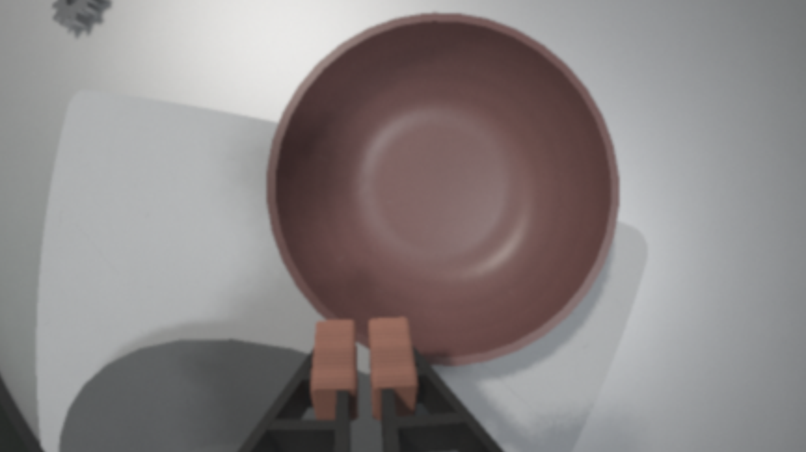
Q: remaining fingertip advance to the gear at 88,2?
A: 129 mm.
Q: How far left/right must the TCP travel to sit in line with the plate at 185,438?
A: Left: 78 mm.
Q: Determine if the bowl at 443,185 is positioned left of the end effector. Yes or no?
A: No.
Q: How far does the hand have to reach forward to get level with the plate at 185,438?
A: 26 mm.
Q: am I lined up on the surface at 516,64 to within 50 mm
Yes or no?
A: No.
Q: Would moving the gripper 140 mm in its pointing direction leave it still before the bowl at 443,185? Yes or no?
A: No.
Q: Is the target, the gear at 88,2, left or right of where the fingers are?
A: Left.
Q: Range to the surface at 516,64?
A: 121 mm.
